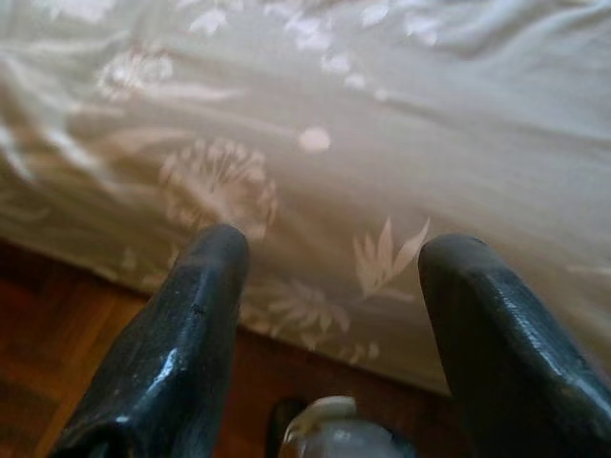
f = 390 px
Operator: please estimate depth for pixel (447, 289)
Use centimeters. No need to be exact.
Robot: 9 cm
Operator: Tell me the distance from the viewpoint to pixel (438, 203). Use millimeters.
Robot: 257 mm
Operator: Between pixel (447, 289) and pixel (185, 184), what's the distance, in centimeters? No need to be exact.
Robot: 22 cm
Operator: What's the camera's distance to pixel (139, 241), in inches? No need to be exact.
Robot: 12 in
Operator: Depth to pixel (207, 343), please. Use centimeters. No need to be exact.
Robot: 6 cm
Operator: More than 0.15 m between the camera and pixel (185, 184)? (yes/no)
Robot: yes
